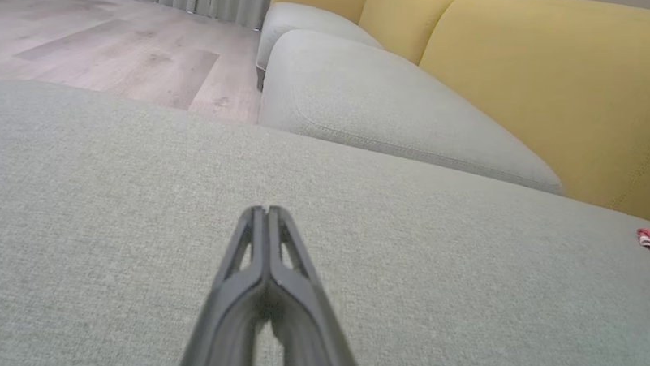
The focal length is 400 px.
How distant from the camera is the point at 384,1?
89.18 inches

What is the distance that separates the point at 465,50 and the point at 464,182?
1023mm

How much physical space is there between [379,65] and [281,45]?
16.47 inches

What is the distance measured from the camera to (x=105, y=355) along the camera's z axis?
16.7cm

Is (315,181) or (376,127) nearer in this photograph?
(315,181)

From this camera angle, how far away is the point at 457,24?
147.6cm

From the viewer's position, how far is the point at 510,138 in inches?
35.60

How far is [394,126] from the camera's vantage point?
72.6 cm

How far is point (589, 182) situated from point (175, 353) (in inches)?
33.60

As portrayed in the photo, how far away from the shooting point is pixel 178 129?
0.386m

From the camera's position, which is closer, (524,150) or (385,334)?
(385,334)

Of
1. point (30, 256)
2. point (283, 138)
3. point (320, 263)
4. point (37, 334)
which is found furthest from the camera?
point (283, 138)

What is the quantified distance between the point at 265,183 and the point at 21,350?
21.3 centimetres

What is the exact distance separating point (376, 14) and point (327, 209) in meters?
2.278

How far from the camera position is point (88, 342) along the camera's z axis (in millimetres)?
168

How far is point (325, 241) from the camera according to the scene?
288mm

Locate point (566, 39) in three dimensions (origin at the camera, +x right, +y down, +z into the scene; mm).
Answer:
(541, -325, 967)

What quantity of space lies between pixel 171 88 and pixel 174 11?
76.11 inches

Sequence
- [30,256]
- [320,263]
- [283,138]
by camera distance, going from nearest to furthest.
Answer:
[30,256], [320,263], [283,138]

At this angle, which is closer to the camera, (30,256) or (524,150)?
(30,256)

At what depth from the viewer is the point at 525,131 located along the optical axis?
39.44 inches

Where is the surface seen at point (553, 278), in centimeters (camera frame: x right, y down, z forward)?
(18.1, 7.7, 34.1)

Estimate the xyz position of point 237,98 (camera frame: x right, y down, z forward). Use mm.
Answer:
(-380, -368, 1683)
